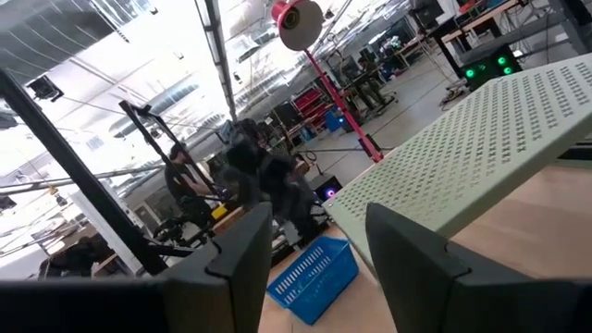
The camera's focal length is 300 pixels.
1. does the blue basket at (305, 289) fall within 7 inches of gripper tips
nope
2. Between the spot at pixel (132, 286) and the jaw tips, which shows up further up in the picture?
the jaw tips
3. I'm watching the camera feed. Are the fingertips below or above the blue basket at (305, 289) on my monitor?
above
